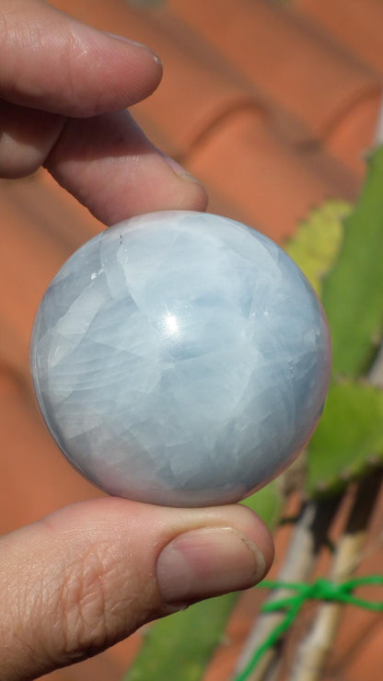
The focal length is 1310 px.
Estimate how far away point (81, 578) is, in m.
0.224
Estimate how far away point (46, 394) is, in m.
0.225
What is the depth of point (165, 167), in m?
0.271
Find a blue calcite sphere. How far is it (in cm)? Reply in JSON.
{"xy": [180, 360], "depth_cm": 21.5}
